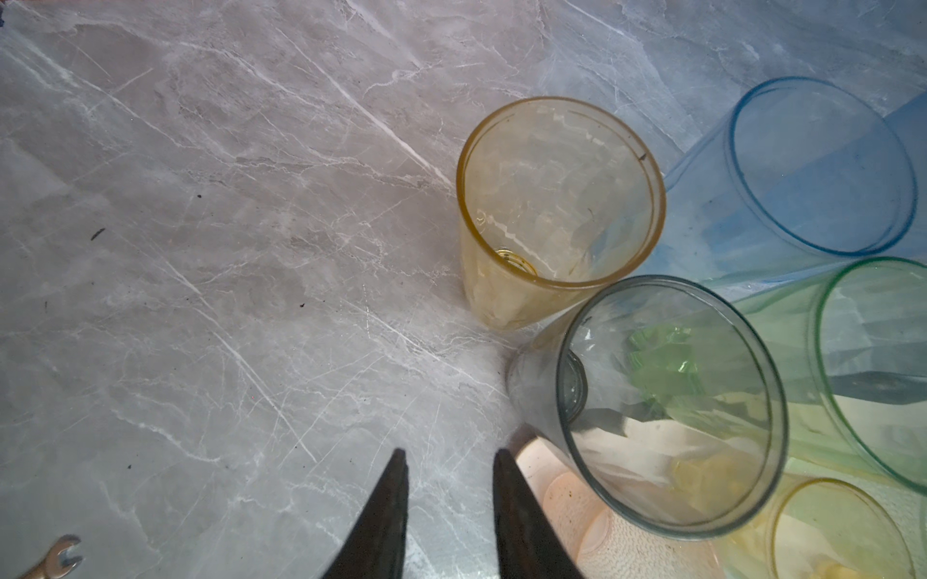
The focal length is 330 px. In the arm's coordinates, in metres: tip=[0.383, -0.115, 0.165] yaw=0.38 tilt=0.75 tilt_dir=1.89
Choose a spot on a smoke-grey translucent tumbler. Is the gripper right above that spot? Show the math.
Smoke-grey translucent tumbler: pixel (706, 433)
Going straight down, the gripper lands at: (437, 419)
Offset right in the image ≈ 0.114 m
Offset up in the image ≈ 0.003 m
Image right, in the arm's axes = (cos(yaw), sin(yaw)) = (cos(0.38), sin(0.38)) = (0.929, 0.371)
Image up, in the arm's axes = (-sin(yaw), cos(yaw)) = (-0.371, 0.929)
Move = offset right · image right + offset up · image up = 0.114 · (0.929, 0.371) + 0.003 · (-0.371, 0.929) = (0.105, 0.045) m
Target = tip + move = (0.383, -0.115) + (0.105, 0.045) = (0.488, -0.070) m
Length of the move = √(0.105² + 0.045²) = 0.114 m
Lined up (within 0.02 m)? 0.114 ≥ 0.02, so no
